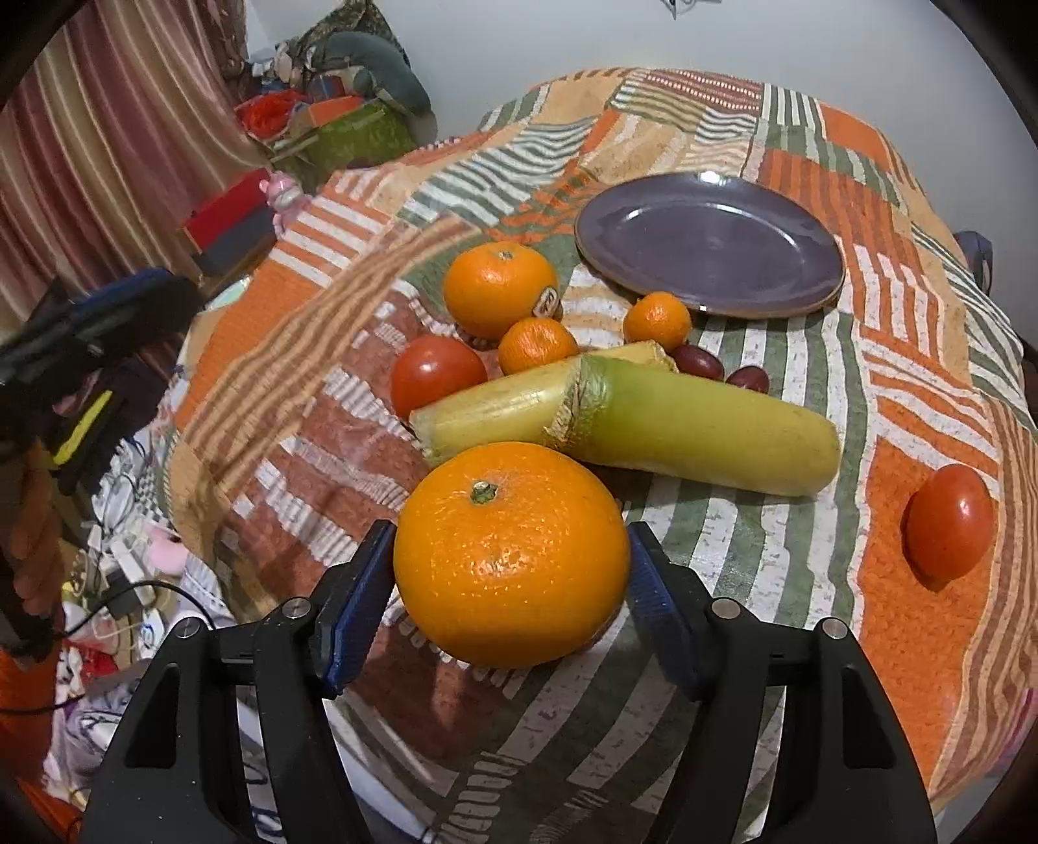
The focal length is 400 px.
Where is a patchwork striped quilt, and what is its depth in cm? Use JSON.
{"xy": [286, 443], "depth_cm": 20.7}
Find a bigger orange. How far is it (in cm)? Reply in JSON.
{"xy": [510, 552], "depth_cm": 8.6}
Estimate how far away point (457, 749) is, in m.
0.093
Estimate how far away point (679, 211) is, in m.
0.258
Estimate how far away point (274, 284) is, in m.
0.318
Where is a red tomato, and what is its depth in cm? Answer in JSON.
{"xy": [434, 367], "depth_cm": 17.2}
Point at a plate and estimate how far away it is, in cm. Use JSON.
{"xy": [733, 247], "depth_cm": 22.7}
